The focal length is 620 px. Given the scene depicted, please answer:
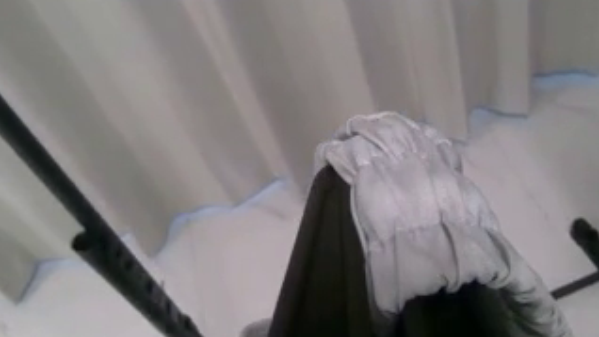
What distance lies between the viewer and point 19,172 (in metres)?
1.363

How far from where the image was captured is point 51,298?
1.576m

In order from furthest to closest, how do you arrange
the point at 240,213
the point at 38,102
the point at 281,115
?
the point at 240,213, the point at 281,115, the point at 38,102

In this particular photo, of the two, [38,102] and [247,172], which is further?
[247,172]

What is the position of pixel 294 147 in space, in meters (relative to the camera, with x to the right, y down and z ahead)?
(-0.008, -0.048, 1.469)

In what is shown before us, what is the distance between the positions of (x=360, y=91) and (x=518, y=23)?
376 mm

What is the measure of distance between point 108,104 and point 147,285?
734 millimetres

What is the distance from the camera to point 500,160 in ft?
4.850

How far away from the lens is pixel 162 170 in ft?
4.981

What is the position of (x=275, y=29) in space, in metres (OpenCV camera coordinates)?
(-0.046, -0.290, 1.287)

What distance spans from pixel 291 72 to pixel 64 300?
0.825 m

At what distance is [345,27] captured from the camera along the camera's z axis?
1288 millimetres

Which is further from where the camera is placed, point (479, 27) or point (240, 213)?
point (240, 213)

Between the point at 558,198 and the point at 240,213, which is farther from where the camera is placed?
the point at 240,213

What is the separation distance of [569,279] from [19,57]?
3.846 ft

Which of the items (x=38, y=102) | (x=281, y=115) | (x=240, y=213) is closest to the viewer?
(x=38, y=102)

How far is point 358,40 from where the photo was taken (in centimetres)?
133.1

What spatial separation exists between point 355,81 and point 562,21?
51.4 centimetres

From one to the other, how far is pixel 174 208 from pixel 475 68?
83.3cm

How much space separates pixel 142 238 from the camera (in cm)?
152.7

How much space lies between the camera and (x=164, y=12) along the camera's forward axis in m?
1.206

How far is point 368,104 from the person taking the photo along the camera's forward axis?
4.699 ft

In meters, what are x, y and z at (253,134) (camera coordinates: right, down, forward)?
(-0.107, -0.080, 1.474)
